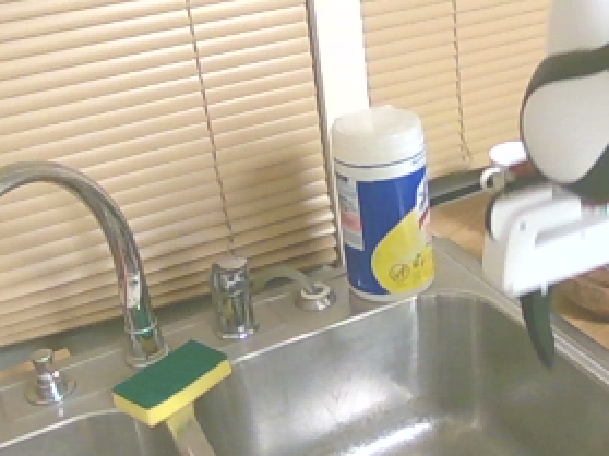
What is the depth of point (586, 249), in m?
0.720
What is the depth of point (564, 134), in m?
0.538
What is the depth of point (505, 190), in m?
0.677
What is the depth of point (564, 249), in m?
0.709
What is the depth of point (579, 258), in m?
0.720
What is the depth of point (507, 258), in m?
0.685
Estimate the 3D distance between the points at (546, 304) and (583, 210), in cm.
9.1
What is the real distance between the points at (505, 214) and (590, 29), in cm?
15.9
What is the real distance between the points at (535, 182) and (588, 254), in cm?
8.7
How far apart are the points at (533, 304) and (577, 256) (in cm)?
5.8
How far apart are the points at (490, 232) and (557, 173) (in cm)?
15.5
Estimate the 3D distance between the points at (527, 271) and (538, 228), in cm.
3.9
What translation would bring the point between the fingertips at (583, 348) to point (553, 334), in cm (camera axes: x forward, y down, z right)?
-4.2, -2.0, -3.5
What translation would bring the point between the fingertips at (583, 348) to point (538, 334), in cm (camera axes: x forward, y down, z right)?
-3.5, -1.9, -4.8
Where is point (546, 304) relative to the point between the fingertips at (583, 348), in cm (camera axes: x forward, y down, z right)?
-5.9, -4.9, -4.4
